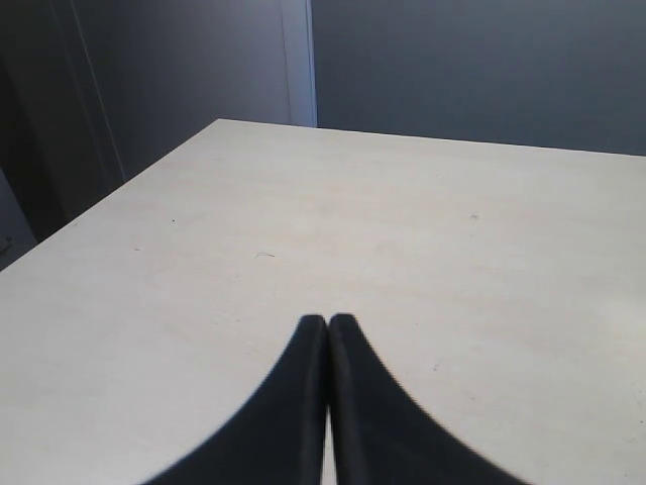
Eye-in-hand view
Operator: Need the farther of the spot at column 107, row 424 and the spot at column 470, row 204 from the camera.
Robot: the spot at column 470, row 204
Operator: Given 150 cm, is the spot at column 47, row 137 nearer the camera than that?
Robot: yes
Operator: Where along the depth axis is the spot at column 133, row 106, counting from the camera?
Robot: 133.3 cm
Operator: What's the depth of the spot at column 526, row 89 in this frame?
Robot: 91.7 cm
Operator: Which is the more distant of the spot at column 272, row 410 and the spot at column 642, row 200?
Robot: the spot at column 642, row 200
Operator: Based on this photo, what's the distance between the spot at column 272, row 410 and the spot at column 642, row 200?
Robot: 57.9 cm
